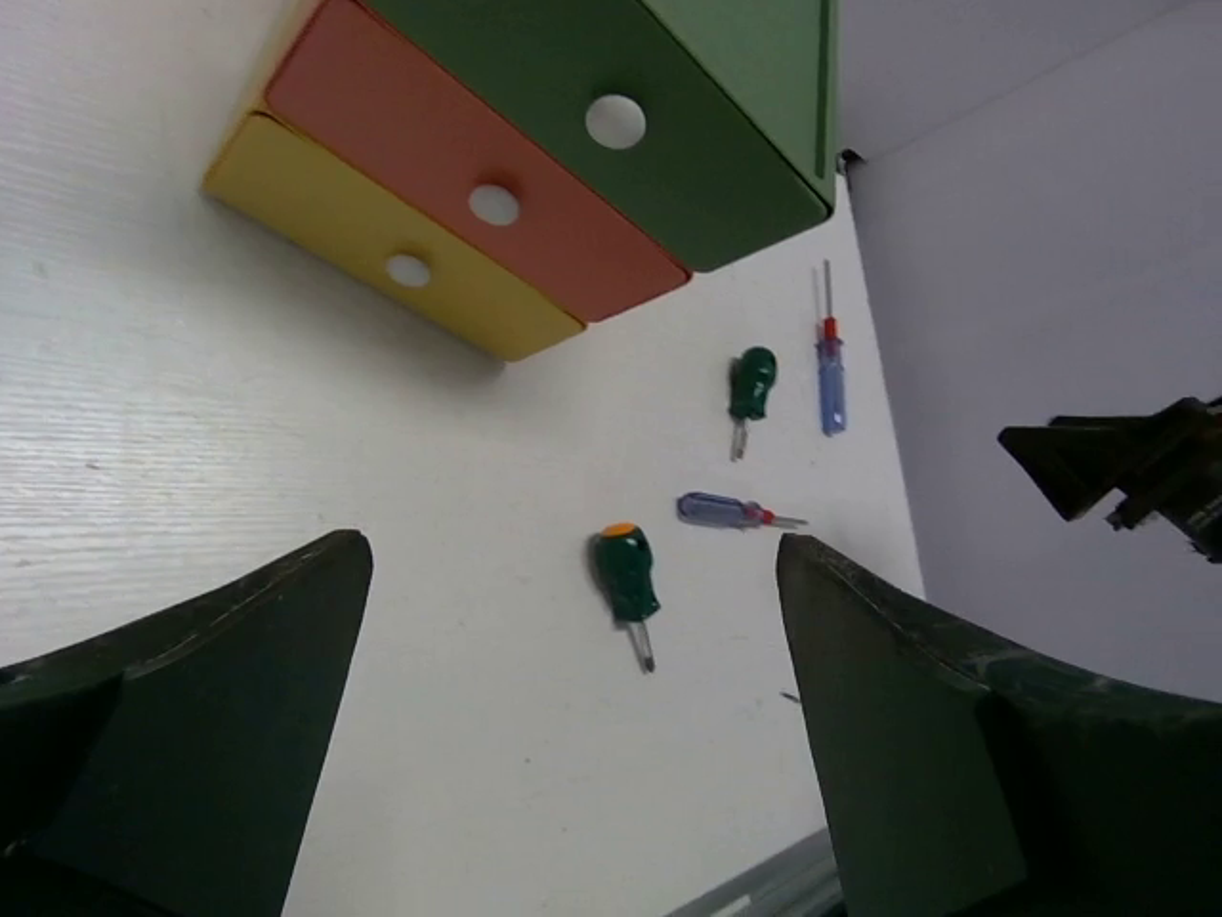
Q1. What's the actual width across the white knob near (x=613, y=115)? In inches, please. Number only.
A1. 0.9

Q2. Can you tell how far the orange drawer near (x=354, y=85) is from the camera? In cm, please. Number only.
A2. 28.0

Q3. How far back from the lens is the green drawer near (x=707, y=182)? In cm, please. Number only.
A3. 30.1

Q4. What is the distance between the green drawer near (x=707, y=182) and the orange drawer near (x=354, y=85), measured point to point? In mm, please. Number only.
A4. 141

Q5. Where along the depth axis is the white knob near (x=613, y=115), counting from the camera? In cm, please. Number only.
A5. 27.0

